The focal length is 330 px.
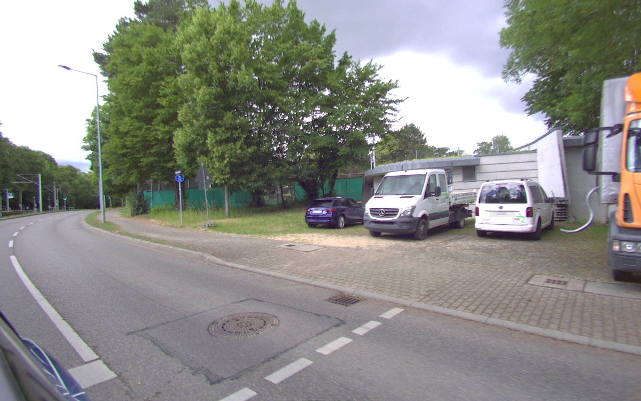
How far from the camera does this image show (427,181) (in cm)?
1101

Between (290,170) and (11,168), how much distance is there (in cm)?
9097

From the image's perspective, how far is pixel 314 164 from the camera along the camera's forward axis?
2463 cm

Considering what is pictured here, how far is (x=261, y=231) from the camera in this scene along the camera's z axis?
1397cm

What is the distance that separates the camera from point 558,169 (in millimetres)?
14341

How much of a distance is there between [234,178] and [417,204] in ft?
37.7

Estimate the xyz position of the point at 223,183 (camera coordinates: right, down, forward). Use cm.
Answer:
(-494, -84, 1787)

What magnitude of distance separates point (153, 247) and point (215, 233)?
2.74m

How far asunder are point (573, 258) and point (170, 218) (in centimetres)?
1987

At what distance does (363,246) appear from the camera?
9656mm

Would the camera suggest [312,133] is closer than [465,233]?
No

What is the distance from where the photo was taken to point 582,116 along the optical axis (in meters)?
19.1

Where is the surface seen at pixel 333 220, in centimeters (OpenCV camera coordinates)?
(79, 91, 1465)

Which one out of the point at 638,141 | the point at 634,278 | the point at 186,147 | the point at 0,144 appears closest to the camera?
the point at 634,278

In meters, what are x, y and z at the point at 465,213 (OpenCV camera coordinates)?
(6.22, 0.55, 13.78)

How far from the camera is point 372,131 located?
67.9ft

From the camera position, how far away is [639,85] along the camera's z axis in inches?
212

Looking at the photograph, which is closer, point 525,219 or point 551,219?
point 525,219

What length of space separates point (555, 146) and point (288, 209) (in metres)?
15.4

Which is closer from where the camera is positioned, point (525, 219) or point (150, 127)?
point (525, 219)

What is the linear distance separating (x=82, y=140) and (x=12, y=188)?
49.6 m

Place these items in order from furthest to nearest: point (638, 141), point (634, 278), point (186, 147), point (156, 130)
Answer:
point (156, 130), point (186, 147), point (638, 141), point (634, 278)

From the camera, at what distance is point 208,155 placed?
1958 cm
